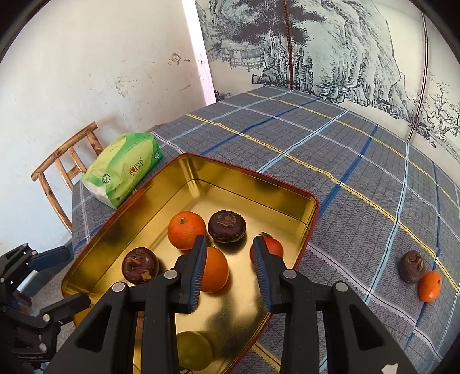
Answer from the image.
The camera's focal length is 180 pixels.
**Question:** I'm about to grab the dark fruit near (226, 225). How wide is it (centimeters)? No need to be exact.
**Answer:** Close to 4 cm.

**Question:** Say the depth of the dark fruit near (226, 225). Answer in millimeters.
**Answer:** 171 mm or so.

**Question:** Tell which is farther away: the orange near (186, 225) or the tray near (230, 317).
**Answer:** It would be the orange.

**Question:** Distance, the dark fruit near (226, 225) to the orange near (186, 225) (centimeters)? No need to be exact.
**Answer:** Close to 4 cm.

